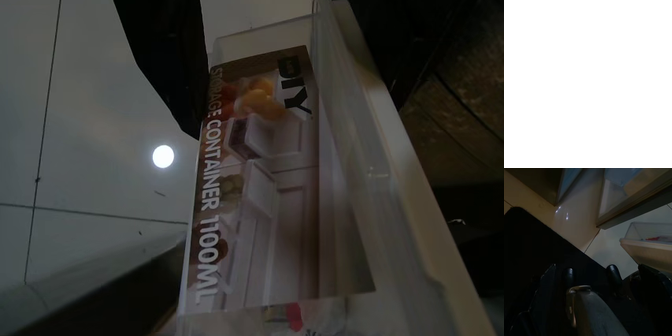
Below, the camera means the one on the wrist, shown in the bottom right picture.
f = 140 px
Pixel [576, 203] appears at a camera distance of 27.9 inches.
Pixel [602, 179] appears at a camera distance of 29.5 inches.
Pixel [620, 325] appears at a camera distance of 7.9 inches.
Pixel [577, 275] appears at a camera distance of 27.3 inches.
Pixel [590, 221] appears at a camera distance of 28.7 inches.
